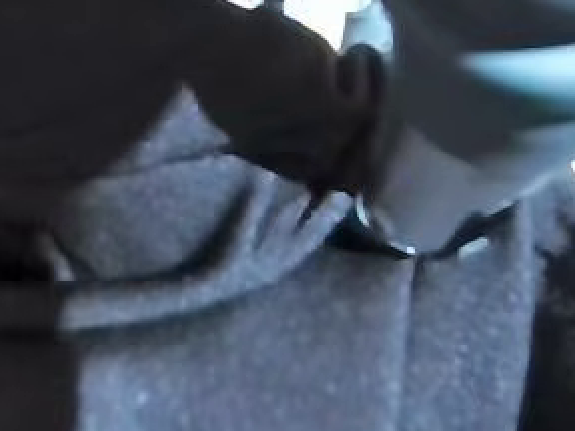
At what distance from the camera does the point at (x=117, y=121) appear (centimetres)? A rough figure will do. Just the number.
Answer: 9
Is the point at (x=83, y=159) less than 16 cm out from the lens? Write 1 for yes and 0 for no.
Answer: 1
How far back from the lens is the point at (x=299, y=333) (centimetres)? A rough figure will do. Just the number.
Answer: 8
please estimate depth for the point at (x=187, y=79)
Use centimetres. A rough figure will do. Just the number.
Answer: 9
